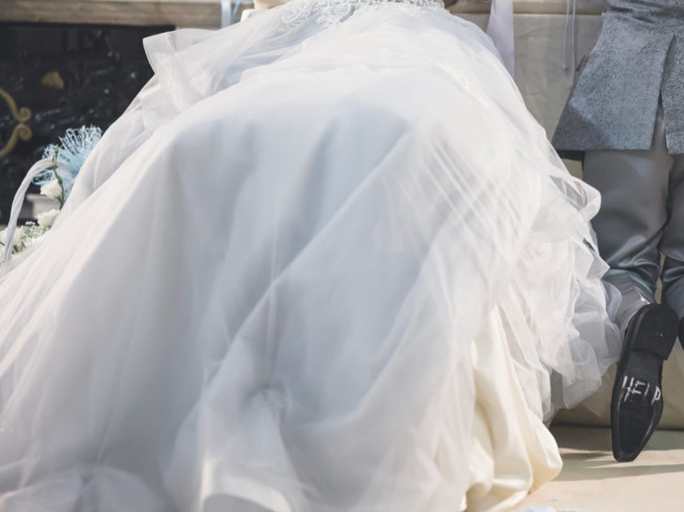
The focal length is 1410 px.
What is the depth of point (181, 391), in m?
2.122
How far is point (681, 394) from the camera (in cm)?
284.2
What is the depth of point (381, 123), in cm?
220.0
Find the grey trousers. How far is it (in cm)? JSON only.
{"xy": [673, 225], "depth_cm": 287.5}
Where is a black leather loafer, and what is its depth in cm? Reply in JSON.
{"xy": [640, 379], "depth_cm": 252.9}
